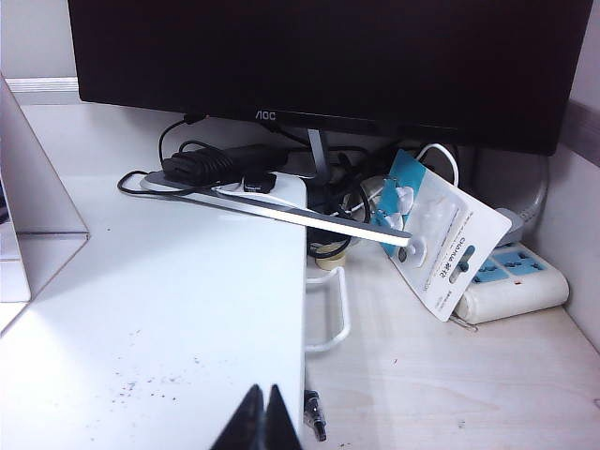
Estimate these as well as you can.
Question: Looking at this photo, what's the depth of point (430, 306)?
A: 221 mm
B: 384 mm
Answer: B

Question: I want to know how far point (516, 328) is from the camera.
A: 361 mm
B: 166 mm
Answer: A

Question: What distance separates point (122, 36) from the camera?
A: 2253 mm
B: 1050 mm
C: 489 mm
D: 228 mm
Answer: C

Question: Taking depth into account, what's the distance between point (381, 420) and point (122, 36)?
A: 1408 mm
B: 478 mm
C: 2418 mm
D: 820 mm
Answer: B

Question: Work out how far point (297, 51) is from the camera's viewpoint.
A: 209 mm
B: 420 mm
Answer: B

